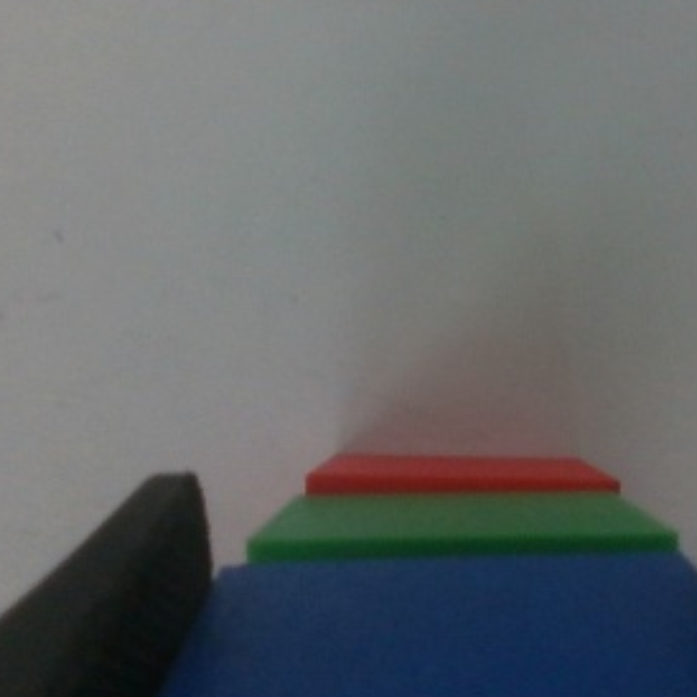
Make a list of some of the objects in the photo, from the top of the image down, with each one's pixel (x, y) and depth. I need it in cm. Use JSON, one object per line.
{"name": "red block", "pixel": [342, 474], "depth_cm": 22.6}
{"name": "green block", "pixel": [311, 527], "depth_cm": 20.8}

